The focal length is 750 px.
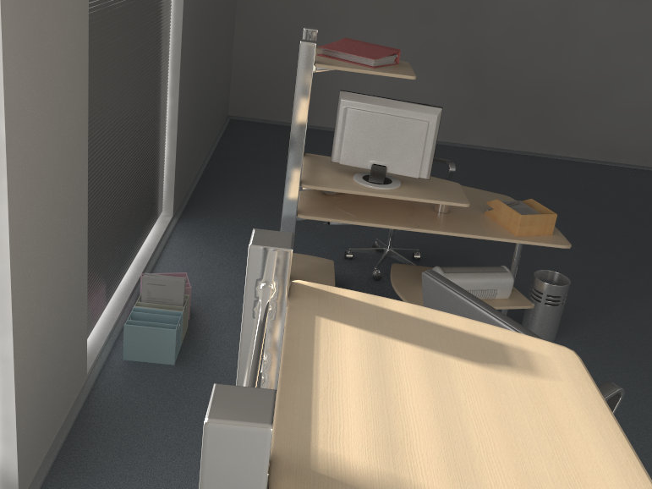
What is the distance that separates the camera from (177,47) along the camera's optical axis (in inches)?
190

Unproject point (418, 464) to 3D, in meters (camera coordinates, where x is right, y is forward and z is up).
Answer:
(0.11, 0.91, -0.26)

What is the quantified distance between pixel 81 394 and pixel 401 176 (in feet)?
6.19

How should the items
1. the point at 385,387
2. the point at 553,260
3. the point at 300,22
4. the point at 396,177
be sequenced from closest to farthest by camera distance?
the point at 385,387 < the point at 396,177 < the point at 553,260 < the point at 300,22

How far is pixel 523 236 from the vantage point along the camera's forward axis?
3790 mm

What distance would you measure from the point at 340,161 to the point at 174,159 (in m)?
1.71

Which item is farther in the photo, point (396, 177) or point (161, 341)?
point (396, 177)

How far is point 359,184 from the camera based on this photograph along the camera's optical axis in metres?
3.73

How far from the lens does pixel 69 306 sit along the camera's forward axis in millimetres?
3030

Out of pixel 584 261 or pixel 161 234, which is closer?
pixel 161 234

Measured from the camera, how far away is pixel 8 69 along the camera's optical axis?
2137 mm

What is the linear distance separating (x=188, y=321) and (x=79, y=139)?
1.40 metres

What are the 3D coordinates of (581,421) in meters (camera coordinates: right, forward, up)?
(0.35, 1.03, -0.24)

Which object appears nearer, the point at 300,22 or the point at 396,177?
the point at 396,177

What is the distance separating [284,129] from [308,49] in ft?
15.3

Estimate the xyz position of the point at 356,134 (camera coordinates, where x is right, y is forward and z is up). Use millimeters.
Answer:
(153, 3746, 550)

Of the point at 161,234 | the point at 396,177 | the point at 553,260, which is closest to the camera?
the point at 396,177

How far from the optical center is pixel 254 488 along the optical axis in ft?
2.71

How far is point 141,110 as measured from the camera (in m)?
4.20

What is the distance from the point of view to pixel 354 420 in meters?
0.97

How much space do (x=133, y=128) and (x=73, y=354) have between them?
4.60 ft

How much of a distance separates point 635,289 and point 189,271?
304 centimetres

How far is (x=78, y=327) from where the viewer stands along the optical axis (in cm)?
319
